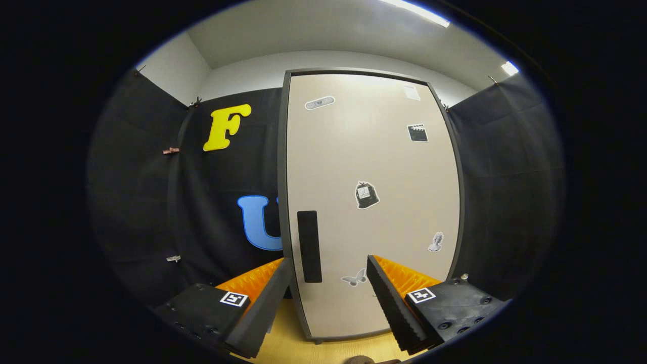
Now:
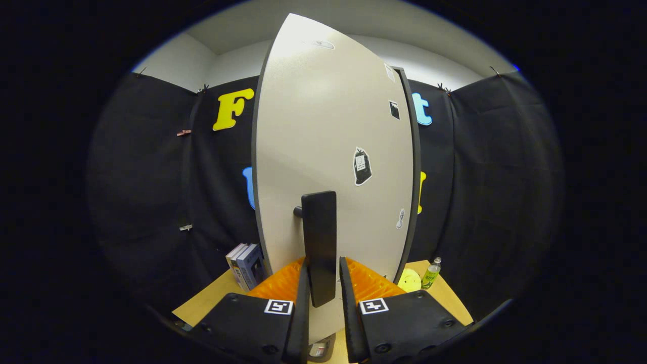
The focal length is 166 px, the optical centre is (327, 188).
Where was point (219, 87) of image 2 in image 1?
[213, 101]
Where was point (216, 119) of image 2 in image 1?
[207, 137]
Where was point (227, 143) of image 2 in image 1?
[218, 167]
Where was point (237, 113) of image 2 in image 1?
[232, 132]
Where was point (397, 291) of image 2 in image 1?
on the gripper
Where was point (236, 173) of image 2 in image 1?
[229, 202]
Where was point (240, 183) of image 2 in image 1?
[234, 214]
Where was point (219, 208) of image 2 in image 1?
[210, 240]
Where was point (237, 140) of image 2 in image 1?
[229, 164]
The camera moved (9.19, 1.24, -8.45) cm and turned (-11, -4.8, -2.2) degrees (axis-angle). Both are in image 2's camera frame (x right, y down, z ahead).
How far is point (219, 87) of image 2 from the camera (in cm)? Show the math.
Match in image 1: (213, 101)
Lens distortion: too large to triangulate
Depth ≈ 71.2 cm
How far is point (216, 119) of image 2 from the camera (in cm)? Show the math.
Match in image 1: (207, 137)
Lens distortion: too large to triangulate
Depth ≈ 75.4 cm
